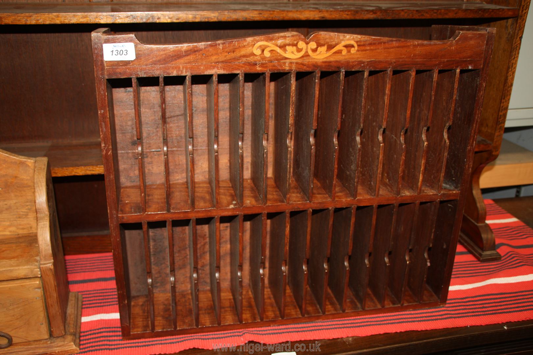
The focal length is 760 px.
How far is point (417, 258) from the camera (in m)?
1.01
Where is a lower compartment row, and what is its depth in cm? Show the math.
Location: (286, 264)
Endpoints: (126, 280), (453, 248)
Apparent size = sqrt((453 - 126)**2 + (280 - 248)**2) = 329 px
True size ~ 43.4 cm
Depth = focal length * true size / apparent size = 760 * 43.4 / 329 = 100.3 cm
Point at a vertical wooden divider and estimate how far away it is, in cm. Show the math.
Location: (164, 143)
Endpoints: (161, 75), (168, 211)
Apparent size = sqrt((168 - 161)**2 + (211 - 75)**2) = 136 px
True size ~ 15.7 cm
Depth = focal length * true size / apparent size = 760 * 15.7 / 136 = 87.7 cm
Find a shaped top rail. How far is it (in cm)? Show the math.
Location: (290, 54)
Endpoints: (95, 57), (482, 51)
Apparent size = sqrt((482 - 95)**2 + (57 - 51)**2) = 387 px
True size ~ 43.4 cm
Depth = focal length * true size / apparent size = 760 * 43.4 / 387 = 85.2 cm
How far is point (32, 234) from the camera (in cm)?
92.0
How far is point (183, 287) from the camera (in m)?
1.04
